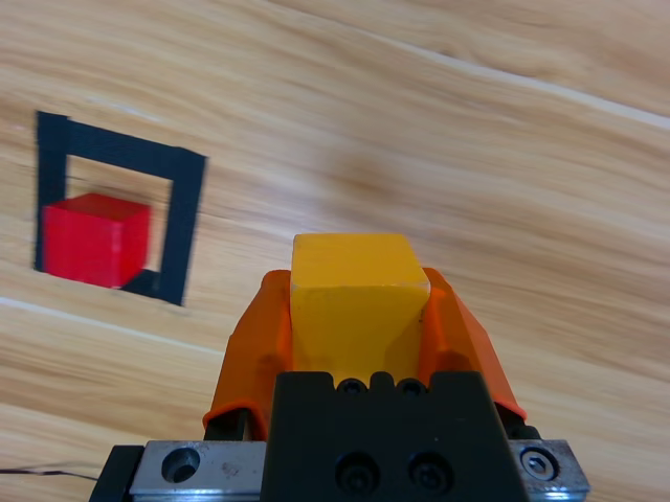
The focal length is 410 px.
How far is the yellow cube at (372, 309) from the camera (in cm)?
12.2
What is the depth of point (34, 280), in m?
0.274
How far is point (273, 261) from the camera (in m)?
0.263
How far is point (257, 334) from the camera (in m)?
0.111
